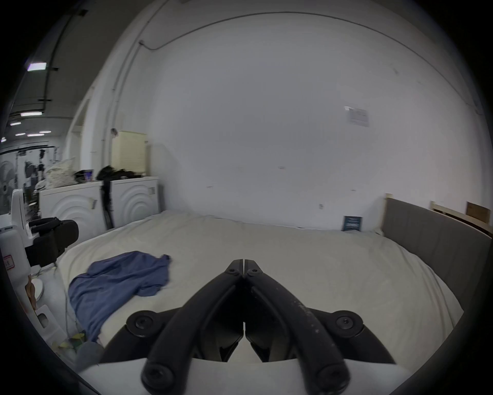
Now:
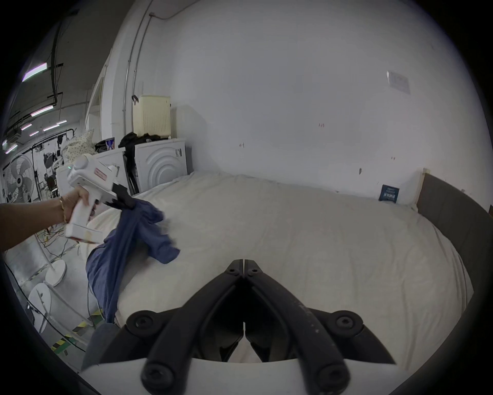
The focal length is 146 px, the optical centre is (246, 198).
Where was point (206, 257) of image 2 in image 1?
[173, 292]
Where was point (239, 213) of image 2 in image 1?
[203, 253]
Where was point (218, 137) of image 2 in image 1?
[188, 178]
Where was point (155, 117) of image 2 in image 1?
[131, 154]
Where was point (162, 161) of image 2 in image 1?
[136, 198]
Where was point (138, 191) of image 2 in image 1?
[112, 226]
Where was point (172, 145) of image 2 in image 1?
[146, 183]
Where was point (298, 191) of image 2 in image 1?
[260, 230]
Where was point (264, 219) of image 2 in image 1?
[225, 259]
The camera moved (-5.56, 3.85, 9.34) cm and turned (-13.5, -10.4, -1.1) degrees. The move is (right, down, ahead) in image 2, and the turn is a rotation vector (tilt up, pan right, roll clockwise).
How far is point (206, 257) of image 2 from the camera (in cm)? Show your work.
Match in image 1: (173, 292)
Lens distortion: too large to triangulate
Estimated depth: about 39.3 cm
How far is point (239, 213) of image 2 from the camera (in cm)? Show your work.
Match in image 1: (203, 253)
Lens distortion: too large to triangulate
Estimated depth: about 63.0 cm
